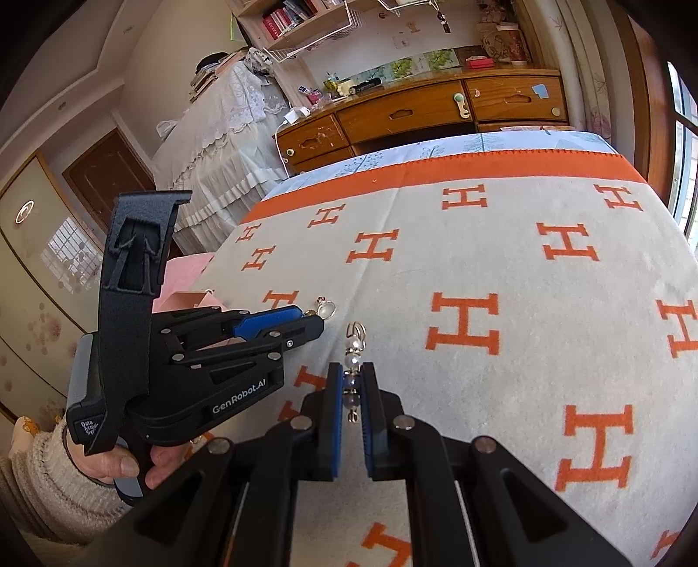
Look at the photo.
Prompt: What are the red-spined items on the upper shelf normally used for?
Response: reading

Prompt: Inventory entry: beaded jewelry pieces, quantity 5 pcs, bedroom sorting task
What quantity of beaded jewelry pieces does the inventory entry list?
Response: 5 pcs

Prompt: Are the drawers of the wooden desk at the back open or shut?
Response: The drawers are shut.

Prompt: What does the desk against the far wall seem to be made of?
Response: It seems to be made of brown wood.

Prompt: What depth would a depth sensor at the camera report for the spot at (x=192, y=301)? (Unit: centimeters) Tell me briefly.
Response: Its depth is about 27.6 cm.

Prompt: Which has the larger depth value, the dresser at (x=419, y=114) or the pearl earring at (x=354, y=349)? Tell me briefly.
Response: The dresser, I'd say.

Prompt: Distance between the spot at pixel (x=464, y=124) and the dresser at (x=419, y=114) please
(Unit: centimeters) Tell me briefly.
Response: Estimated: 15.8 cm.

